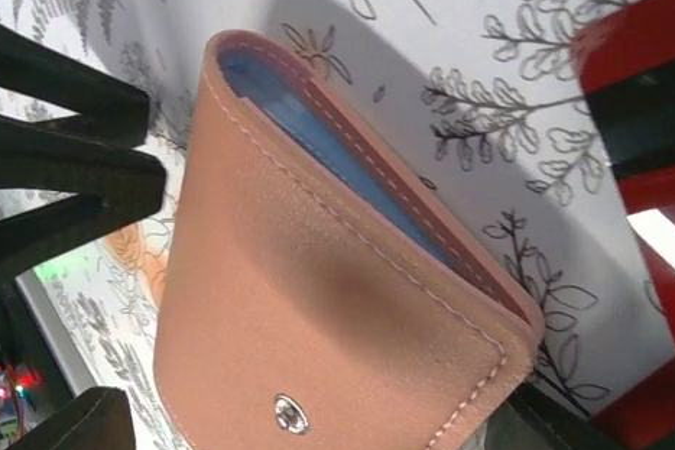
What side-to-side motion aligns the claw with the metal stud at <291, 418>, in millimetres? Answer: left by 5 mm
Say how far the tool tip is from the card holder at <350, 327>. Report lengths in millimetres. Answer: approx. 15 mm
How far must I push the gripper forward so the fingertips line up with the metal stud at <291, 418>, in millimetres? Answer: approx. 18 mm
